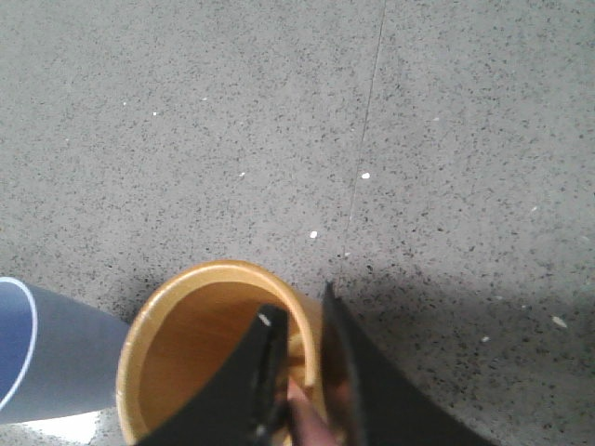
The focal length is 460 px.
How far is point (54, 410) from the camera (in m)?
0.261
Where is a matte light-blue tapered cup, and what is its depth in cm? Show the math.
Pixel: (60, 344)
Opposite edges: (64, 296), (64, 415)
Apparent size = 415 - 296 = 119 px
Physical size ~ 6.9 cm
Distance = focal length * physical size / apparent size = 460 * 6.9 / 119 = 26.7 cm
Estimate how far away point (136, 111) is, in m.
0.448
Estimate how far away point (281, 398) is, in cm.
9.3
